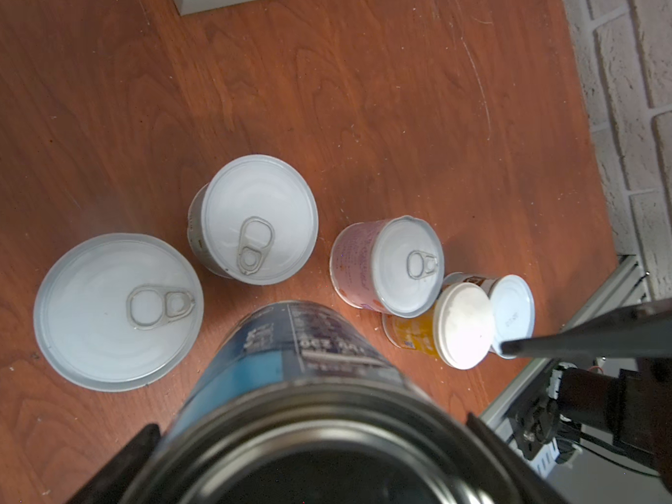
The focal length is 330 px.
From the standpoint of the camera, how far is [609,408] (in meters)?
0.396

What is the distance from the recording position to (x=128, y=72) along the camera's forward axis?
0.214m

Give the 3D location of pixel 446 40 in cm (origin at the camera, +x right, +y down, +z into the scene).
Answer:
(12.4, -22.4, 38.1)

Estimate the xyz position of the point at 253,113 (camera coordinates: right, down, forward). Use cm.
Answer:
(-6.7, -10.4, 26.1)

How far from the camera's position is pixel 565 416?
1.481ft

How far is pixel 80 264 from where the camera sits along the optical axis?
0.497 feet

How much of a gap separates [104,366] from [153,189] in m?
0.115

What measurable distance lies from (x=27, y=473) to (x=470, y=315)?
0.317 m

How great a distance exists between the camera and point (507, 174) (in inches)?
17.15

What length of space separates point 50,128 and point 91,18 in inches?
2.91

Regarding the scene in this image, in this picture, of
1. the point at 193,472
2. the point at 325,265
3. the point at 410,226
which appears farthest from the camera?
the point at 325,265

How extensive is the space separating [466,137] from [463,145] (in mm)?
10

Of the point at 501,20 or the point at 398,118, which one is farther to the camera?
the point at 501,20

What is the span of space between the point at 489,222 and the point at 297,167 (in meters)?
0.261

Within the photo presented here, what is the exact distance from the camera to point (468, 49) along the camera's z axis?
1.311 ft

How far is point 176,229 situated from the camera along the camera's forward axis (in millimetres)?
229

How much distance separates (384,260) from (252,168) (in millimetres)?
116

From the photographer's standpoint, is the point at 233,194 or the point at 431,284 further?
the point at 431,284

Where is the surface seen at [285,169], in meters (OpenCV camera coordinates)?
(-0.033, -0.049, 0.207)

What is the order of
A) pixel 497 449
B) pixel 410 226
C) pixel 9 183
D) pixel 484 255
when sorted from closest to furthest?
pixel 497 449, pixel 9 183, pixel 410 226, pixel 484 255

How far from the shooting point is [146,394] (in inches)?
8.59

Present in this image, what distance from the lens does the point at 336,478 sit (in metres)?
0.064

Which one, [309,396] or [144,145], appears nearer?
[309,396]
